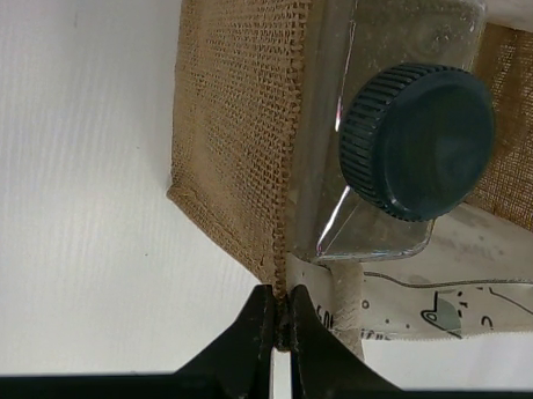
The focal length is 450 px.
What would you say the width of the dark grey screw cap is, in cm? No need to be exact.
4
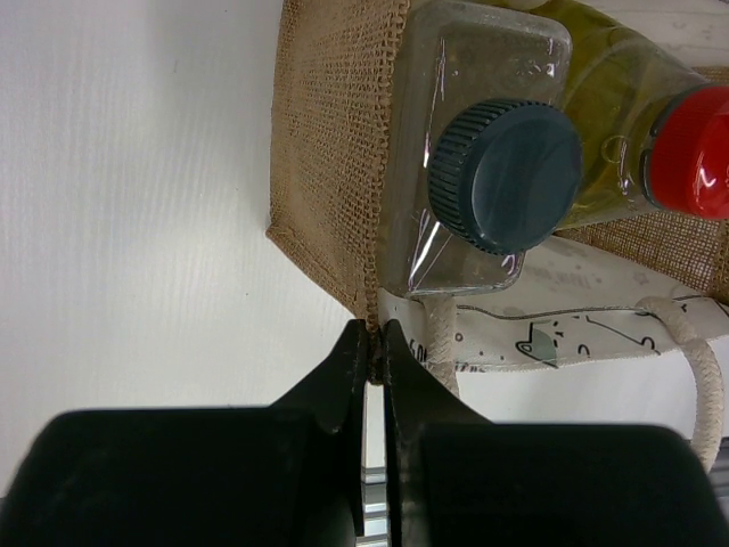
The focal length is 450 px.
What would you say the width of the dark grey cap is, in cm? No need to be exact.
4
